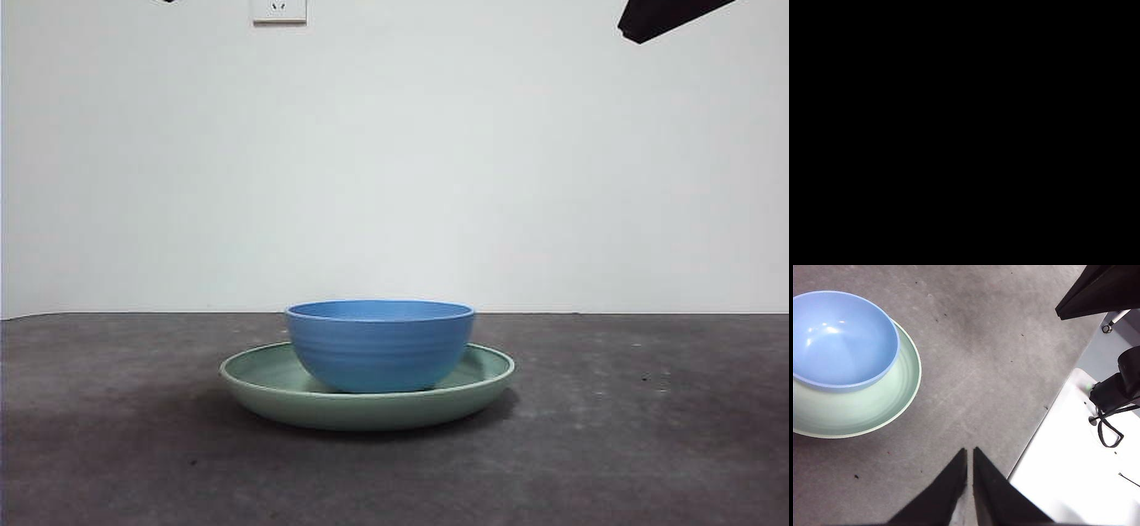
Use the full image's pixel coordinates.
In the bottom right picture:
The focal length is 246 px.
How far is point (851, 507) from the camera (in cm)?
26.8
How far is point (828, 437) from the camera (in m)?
0.242
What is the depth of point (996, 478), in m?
0.090
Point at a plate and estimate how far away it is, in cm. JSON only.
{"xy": [864, 406], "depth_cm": 29.2}
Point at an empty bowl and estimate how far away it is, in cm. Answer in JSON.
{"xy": [840, 338], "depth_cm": 30.6}
